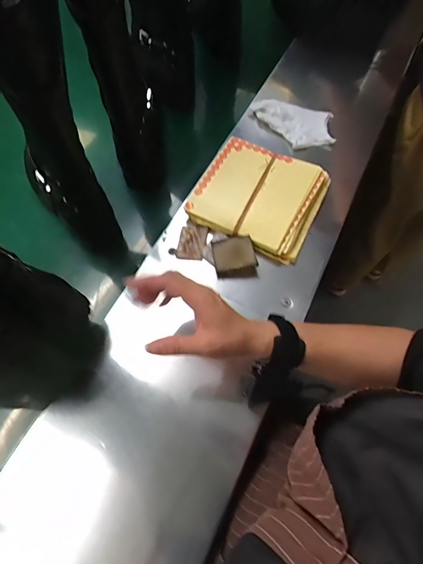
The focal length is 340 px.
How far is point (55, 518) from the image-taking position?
2.245 feet

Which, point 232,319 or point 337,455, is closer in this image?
point 337,455

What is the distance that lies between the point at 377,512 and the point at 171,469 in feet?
1.583

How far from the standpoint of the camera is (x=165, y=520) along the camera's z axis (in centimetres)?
56.0

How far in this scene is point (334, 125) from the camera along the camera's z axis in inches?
39.38

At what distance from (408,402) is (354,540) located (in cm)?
10.7

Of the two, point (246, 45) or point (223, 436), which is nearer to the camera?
point (223, 436)

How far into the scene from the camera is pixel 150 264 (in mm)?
506

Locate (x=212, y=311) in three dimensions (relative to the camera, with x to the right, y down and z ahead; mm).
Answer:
(1, 30, 343)

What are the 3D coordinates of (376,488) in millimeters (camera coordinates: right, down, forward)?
(104, 130, 212)

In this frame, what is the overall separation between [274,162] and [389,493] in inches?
18.29

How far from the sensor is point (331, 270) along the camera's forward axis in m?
1.102

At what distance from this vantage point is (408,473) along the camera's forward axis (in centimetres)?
20.3

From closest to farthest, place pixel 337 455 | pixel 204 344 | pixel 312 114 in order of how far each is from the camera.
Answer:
pixel 337 455 → pixel 204 344 → pixel 312 114

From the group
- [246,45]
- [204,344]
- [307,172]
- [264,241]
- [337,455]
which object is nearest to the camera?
[337,455]

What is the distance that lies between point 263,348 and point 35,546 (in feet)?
2.088

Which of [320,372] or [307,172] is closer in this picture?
[320,372]

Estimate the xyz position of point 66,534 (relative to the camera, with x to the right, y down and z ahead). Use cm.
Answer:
(-26.1, 45.3, 60.7)

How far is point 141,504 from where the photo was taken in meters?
0.565

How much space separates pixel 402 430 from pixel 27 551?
740 millimetres

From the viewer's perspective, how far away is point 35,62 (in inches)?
10.77

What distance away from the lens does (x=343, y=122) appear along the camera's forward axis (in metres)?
0.968

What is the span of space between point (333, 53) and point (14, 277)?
914 millimetres
